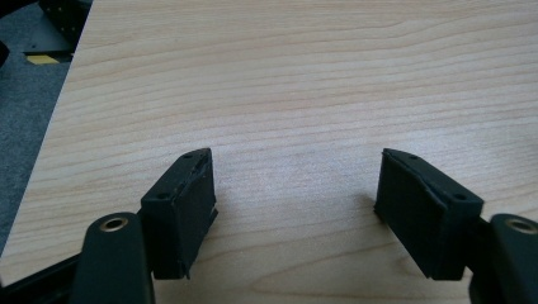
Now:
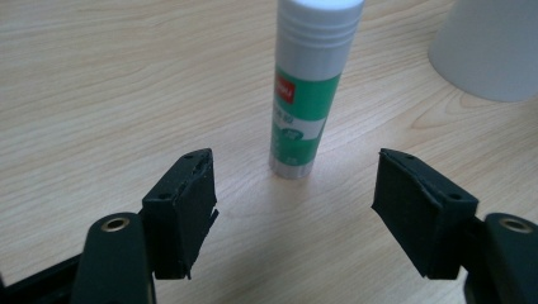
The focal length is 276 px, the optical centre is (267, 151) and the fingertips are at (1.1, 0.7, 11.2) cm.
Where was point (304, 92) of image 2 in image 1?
out of view
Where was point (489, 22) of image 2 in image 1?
out of view
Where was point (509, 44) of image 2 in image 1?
out of view
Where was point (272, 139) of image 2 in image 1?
out of view
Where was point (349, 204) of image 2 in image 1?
out of view
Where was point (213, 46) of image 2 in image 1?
[485, 12]
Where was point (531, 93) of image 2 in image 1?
out of view
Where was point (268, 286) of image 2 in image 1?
out of view
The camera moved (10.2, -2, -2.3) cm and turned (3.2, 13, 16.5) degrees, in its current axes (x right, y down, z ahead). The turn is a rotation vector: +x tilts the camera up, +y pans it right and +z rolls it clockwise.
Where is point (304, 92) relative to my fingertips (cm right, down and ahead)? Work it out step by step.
Same point in image 1: out of view, so can't triangulate
Depth: about 10.1 cm
Right of the camera = (x - centre x) * depth / focal length = (304 - 267) * 10.1 / 276 = 1.4 cm
Down from the camera = (y - centre y) * depth / focal length = (92 - 151) * 10.1 / 276 = -2.2 cm
From the fingertips = (right, down, depth) - fingertips = (1.4, -2.2, 10.1) - (1.1, 0.7, 11.2) = (0.3, -2.9, -1.1) cm
Between the fingers? no
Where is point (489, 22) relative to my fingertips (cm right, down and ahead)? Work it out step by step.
Same point in image 1: out of view, so can't triangulate
Depth: about 16.5 cm
Right of the camera: about 13.4 cm
Down from the camera: about -7.8 cm
From the fingertips = (right, down, depth) - fingertips = (13.4, -7.8, 16.5) - (1.1, 0.7, 11.2) = (12.3, -8.5, 5.3) cm
Between the fingers? no
